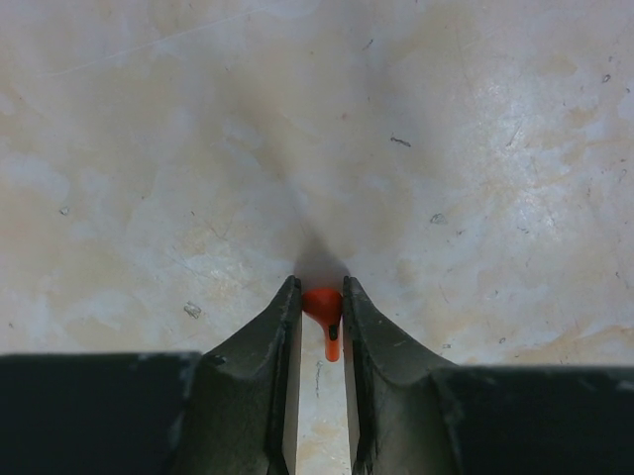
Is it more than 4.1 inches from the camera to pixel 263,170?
yes

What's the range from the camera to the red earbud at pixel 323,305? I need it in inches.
5.6 inches

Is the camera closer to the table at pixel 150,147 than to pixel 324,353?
yes

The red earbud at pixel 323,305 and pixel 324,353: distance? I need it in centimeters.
3.0 centimeters

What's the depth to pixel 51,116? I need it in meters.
0.136 meters

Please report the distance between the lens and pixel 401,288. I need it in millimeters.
149 millimeters

